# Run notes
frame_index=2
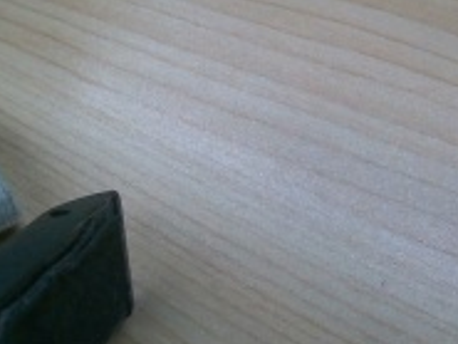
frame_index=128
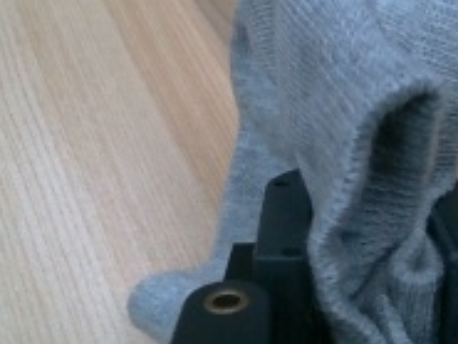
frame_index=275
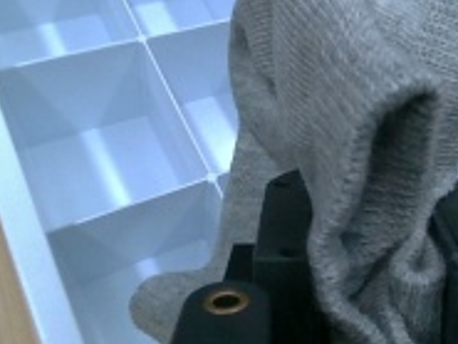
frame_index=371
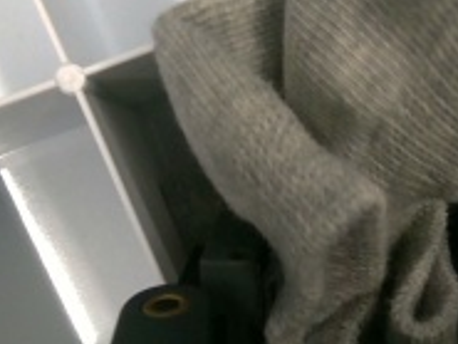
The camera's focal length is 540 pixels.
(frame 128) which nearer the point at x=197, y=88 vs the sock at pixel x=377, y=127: the sock at pixel x=377, y=127
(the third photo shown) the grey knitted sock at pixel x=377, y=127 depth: 0.068 meters
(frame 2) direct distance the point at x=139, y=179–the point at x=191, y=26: 0.042 meters
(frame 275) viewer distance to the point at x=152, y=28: 0.307 meters
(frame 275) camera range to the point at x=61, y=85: 0.238 meters
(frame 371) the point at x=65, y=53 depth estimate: 0.135 meters
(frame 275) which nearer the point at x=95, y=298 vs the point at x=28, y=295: the point at x=28, y=295
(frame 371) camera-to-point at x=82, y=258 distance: 0.139 meters
